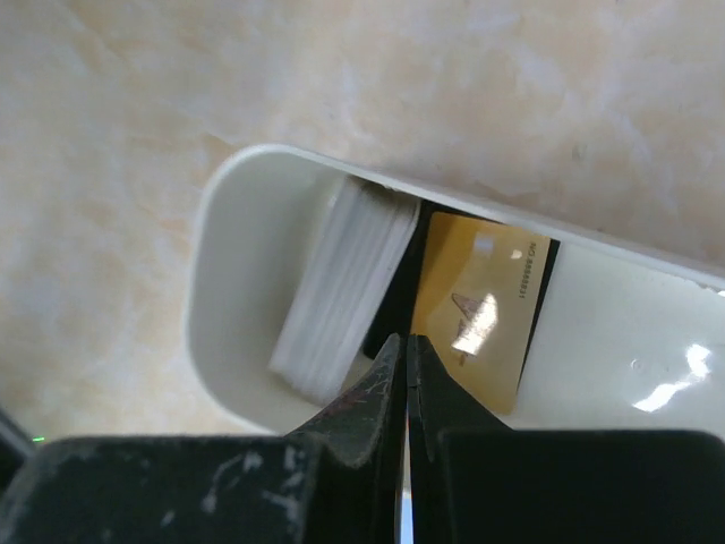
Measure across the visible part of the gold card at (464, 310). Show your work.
Physical size ~ 5.4 cm
Edges: (416, 300), (531, 325)
Size in the image = sqrt((531 - 416)**2 + (325 - 300)**2) = 118 px
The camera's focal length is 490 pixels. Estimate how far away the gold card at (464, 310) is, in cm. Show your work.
Distance = focal length * physical size / size in the image = 490 * 5.4 / 118 = 22.4 cm
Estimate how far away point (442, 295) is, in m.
0.226
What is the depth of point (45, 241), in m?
0.304
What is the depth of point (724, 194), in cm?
19.5
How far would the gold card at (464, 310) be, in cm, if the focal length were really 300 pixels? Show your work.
Distance = focal length * physical size / size in the image = 300 * 5.4 / 118 = 13.7 cm
